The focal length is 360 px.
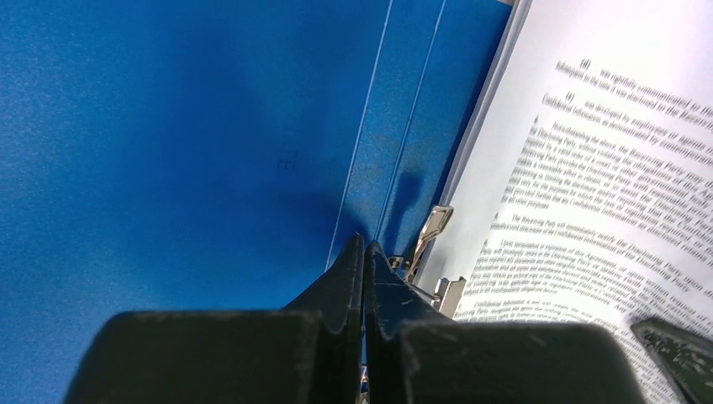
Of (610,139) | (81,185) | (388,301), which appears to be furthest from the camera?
(610,139)

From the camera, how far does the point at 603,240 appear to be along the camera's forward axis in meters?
0.19

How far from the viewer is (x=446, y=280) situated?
0.17 m

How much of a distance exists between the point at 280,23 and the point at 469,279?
13.9 centimetres

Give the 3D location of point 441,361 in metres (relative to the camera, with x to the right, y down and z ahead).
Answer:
(0.007, 0.014, 0.031)

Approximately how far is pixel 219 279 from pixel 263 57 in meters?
0.08

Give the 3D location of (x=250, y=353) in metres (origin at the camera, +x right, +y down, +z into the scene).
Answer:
(-0.010, 0.013, 0.032)

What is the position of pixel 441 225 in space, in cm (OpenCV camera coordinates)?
(3.4, 1.0, 15.8)

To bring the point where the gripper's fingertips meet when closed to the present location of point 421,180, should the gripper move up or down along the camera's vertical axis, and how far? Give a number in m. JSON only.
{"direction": "up", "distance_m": 0.028}

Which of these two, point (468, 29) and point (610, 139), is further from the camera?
point (610, 139)

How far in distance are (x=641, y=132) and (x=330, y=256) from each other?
0.16 m

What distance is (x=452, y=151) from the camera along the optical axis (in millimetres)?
151

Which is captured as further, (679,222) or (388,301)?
(679,222)

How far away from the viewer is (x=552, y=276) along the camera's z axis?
19.9 cm

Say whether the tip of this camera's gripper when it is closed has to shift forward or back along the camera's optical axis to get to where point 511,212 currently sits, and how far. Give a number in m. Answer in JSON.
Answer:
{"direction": "forward", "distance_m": 0.024}

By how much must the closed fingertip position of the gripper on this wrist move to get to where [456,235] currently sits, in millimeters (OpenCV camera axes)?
(43, -4, 15)

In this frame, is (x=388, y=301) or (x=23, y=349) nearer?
(x=388, y=301)

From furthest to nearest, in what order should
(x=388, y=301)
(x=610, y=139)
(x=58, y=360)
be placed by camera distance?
(x=610, y=139) → (x=58, y=360) → (x=388, y=301)

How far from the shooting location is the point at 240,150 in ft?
0.40

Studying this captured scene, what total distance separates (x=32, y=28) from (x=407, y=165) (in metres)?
0.12

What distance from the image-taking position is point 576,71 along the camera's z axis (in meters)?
0.15

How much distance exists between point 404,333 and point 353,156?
0.356 feet

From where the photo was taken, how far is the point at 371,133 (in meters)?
0.14

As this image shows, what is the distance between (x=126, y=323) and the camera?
3.4 cm

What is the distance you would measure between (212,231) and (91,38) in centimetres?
6.8

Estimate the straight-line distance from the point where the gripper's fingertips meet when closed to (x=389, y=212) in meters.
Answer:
0.02

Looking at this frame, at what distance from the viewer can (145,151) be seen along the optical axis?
0.11 m
